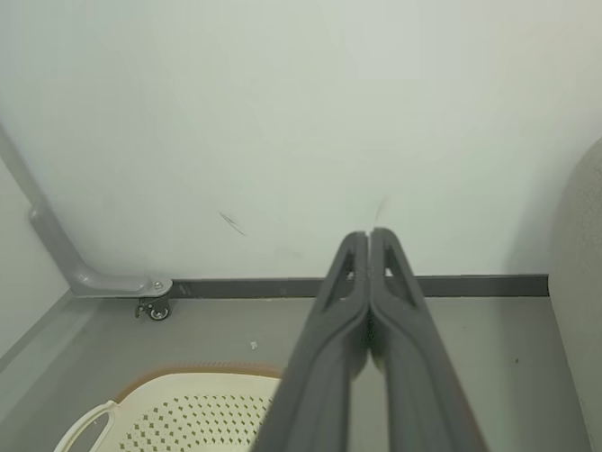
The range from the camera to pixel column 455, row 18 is 0.491 m.
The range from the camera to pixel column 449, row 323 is 0.702 m.
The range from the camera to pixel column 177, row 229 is 0.809 m.
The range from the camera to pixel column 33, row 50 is 0.670 m.
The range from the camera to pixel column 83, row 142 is 0.747 m.
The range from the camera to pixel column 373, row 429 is 0.556 m.
